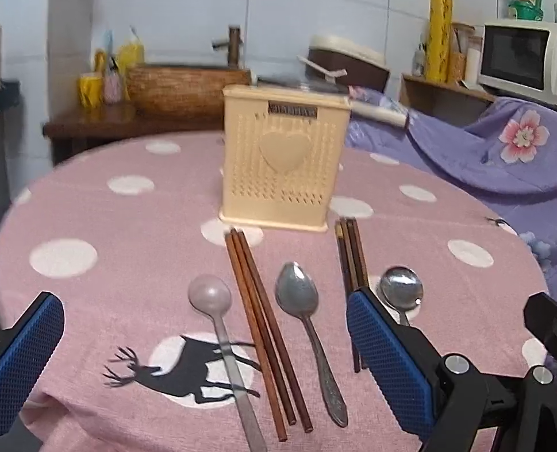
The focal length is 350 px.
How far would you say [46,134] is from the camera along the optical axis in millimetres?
772

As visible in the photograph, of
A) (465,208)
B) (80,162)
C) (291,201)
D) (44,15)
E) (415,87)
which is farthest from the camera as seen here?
(415,87)

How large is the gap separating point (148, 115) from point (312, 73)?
0.55 meters

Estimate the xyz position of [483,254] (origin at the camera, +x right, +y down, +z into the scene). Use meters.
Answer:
(0.288, 0.045, 0.432)

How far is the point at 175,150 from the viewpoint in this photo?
0.66 m

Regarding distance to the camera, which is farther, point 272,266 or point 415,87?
point 415,87

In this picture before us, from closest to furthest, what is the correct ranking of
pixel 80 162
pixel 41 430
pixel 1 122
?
1. pixel 41 430
2. pixel 80 162
3. pixel 1 122

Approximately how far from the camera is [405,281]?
1.063 ft

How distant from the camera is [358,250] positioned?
1.309 ft

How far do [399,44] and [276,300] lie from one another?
55.81 inches

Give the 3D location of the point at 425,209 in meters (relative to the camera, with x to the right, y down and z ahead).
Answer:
(0.243, -0.022, 0.546)

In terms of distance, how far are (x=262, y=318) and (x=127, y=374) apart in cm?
11.6

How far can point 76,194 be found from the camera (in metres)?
0.43

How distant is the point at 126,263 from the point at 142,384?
5.74 inches

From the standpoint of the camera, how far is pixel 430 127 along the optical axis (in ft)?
3.16

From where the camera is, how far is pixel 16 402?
6.3 centimetres

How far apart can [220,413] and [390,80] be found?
1.50 meters

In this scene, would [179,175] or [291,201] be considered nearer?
[291,201]

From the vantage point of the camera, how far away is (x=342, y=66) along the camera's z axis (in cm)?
108.5

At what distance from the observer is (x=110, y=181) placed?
0.48 meters

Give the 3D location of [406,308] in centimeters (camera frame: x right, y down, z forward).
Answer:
(12.4, 7.9, 31.7)

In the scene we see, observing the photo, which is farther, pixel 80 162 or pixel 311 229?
pixel 80 162

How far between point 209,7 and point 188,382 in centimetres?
128.9
